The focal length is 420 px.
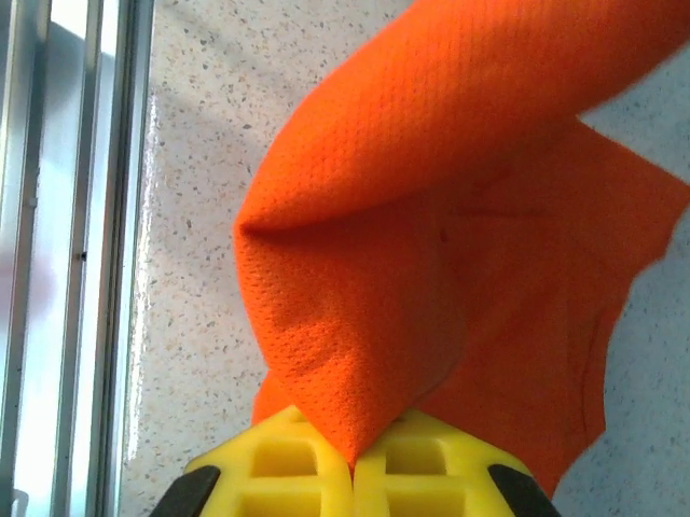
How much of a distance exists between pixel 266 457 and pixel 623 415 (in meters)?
0.319

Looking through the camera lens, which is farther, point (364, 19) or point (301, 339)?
point (364, 19)

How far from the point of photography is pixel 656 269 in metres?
0.309

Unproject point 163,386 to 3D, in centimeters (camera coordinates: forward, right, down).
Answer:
(25.3, -11.0, 7.4)

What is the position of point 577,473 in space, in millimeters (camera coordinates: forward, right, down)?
(288, 159, 146)

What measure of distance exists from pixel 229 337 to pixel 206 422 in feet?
0.173

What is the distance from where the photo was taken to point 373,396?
2.81 inches

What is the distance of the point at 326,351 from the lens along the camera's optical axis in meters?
0.070

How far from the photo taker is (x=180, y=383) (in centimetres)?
25.5

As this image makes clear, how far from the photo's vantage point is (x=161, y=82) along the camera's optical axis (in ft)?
0.875

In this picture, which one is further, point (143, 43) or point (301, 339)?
point (143, 43)

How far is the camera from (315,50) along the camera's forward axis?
28.4 cm

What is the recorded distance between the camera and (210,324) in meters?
0.260

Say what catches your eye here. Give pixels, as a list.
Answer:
- orange t-shirt [453,215]

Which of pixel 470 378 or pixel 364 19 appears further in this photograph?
pixel 364 19

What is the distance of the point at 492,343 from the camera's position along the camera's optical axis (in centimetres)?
25.9

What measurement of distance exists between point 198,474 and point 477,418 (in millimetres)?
225

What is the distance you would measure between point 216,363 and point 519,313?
191mm
